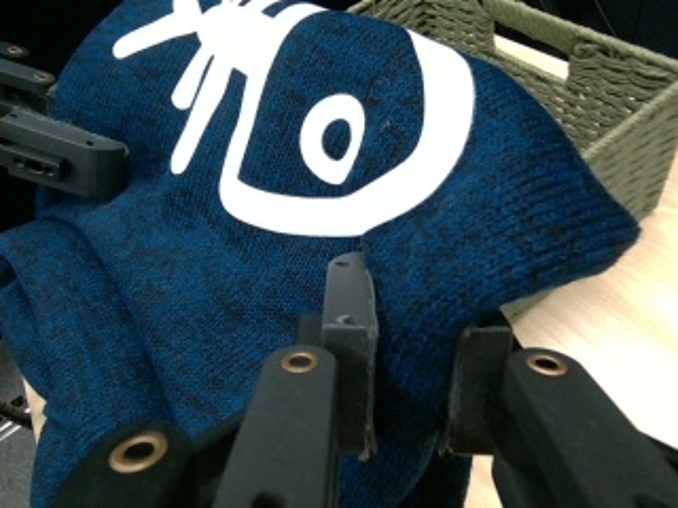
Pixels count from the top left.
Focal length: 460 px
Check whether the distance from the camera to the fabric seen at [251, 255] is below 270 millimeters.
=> yes
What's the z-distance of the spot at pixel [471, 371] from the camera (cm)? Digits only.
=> 7.8
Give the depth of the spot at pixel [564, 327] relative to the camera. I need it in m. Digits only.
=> 0.316
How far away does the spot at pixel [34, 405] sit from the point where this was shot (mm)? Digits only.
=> 404
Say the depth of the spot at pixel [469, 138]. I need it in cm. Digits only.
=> 8.5
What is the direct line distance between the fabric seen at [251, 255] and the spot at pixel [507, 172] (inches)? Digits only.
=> 2.9
